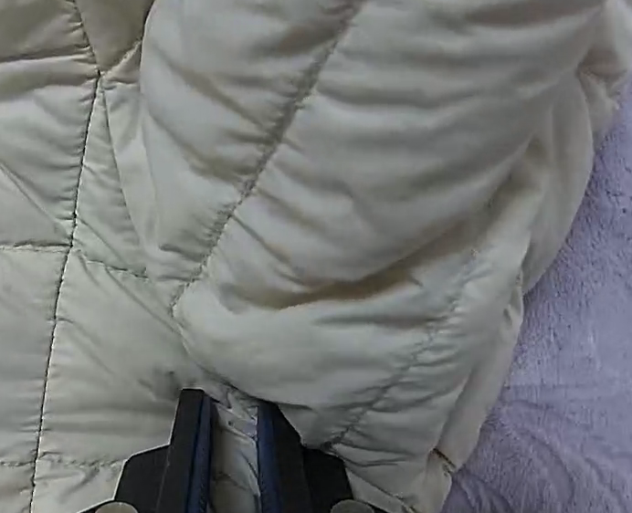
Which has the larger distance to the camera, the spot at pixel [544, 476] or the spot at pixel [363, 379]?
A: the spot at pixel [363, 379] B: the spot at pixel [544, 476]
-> B: the spot at pixel [544, 476]
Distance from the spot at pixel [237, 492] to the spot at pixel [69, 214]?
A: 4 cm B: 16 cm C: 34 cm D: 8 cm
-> D: 8 cm
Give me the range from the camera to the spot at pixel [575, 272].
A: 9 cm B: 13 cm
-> B: 13 cm
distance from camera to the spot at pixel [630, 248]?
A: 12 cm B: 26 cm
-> A: 12 cm
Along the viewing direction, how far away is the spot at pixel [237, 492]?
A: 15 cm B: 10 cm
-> B: 10 cm
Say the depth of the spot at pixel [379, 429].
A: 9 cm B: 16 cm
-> A: 9 cm
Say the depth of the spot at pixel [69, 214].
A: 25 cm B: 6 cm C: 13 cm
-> C: 13 cm
